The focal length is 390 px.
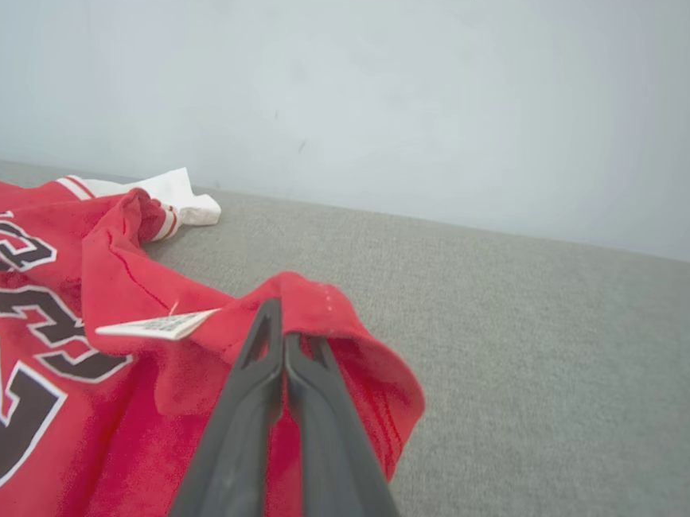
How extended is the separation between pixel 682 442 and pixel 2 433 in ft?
1.026

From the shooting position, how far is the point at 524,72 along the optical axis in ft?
1.415

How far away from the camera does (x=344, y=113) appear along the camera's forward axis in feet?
1.564

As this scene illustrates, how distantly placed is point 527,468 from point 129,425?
176 millimetres

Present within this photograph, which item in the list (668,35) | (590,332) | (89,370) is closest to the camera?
(89,370)

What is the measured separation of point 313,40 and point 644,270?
384 millimetres

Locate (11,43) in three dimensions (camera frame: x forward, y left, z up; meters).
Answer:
(0.483, 0.440, 0.289)

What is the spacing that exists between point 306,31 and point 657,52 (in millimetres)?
341

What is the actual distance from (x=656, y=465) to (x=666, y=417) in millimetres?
35

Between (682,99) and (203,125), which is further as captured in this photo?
(203,125)

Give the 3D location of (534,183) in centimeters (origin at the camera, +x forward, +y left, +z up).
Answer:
(48.4, -21.6, 8.5)

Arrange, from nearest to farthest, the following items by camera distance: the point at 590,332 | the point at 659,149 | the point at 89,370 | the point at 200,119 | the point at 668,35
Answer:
the point at 89,370 < the point at 590,332 < the point at 668,35 < the point at 659,149 < the point at 200,119

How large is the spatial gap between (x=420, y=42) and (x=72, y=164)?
0.512 m

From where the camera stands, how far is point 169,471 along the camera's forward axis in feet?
0.456

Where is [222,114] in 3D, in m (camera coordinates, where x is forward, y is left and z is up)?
(0.497, 0.155, 0.182)

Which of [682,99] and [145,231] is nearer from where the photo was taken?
[145,231]

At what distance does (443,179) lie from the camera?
49.8cm

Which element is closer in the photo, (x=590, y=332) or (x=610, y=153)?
(x=590, y=332)

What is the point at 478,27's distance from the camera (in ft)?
1.372

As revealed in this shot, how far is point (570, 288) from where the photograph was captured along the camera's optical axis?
0.295 m

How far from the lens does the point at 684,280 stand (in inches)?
13.05

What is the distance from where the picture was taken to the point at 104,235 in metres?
0.205

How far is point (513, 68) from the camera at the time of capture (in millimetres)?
431
